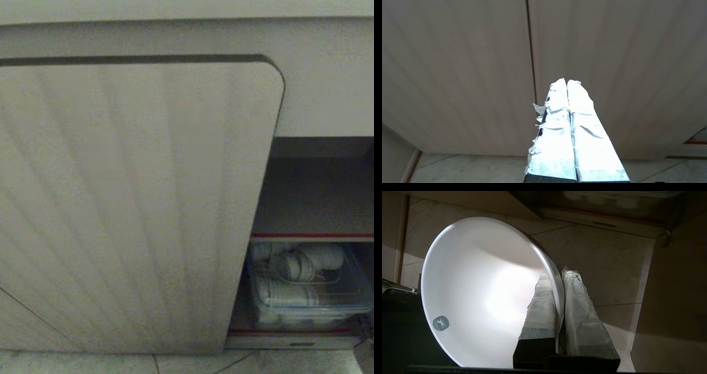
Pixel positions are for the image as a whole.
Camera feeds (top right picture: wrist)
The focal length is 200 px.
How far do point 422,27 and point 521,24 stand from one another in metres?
0.146

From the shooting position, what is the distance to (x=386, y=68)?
1.250ft

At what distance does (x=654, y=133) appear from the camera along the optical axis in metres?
0.531

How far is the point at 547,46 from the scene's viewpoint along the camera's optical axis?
1.043 ft

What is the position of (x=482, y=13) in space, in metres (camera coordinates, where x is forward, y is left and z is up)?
(0.279, 0.083, 0.105)

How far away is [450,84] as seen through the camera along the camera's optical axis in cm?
40.2

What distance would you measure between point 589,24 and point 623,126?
32.1cm

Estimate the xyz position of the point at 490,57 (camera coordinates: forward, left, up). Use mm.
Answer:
(343, 89, 56)

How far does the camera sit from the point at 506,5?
0.884ft

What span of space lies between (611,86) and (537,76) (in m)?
0.142

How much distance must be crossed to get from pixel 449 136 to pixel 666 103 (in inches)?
22.72

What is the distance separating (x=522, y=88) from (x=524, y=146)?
29.1cm

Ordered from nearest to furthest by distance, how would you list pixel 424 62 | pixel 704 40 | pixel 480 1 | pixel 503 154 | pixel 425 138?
pixel 480 1 → pixel 704 40 → pixel 424 62 → pixel 425 138 → pixel 503 154

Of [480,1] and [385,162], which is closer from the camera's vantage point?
[480,1]

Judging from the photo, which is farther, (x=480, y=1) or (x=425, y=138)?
(x=425, y=138)

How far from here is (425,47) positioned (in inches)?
13.15

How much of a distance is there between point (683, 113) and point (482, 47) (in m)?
0.448

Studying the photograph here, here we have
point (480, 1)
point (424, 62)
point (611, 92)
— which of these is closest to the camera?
point (480, 1)

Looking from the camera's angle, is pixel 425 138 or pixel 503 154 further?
pixel 503 154

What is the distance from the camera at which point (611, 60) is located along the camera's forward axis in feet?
1.095

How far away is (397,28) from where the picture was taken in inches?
12.12

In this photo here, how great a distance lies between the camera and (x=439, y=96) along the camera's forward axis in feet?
1.444

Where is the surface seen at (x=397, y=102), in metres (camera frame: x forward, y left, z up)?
(0.470, 0.336, -0.026)
